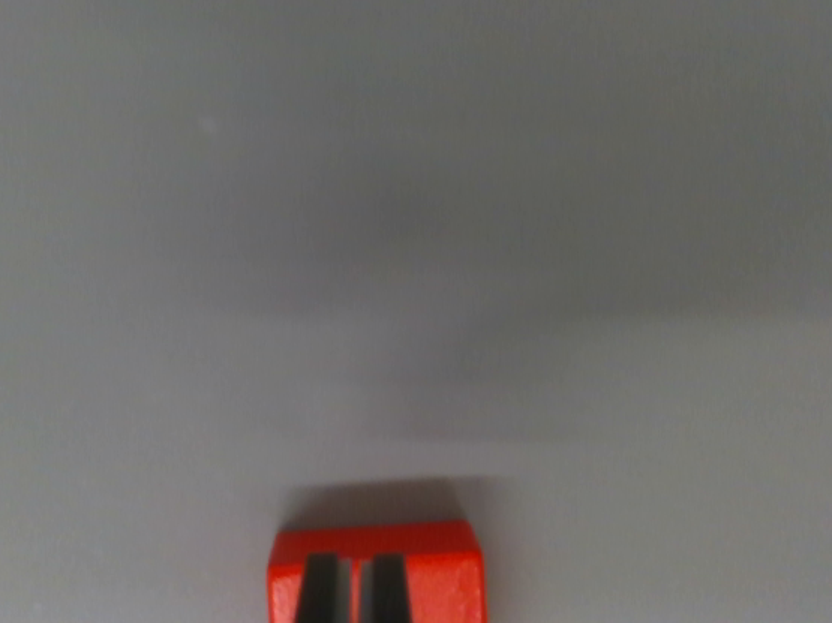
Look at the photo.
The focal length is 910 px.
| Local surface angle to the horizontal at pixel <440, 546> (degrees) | 86 degrees |
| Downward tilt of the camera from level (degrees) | 81 degrees |
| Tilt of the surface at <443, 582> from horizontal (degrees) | 28 degrees |
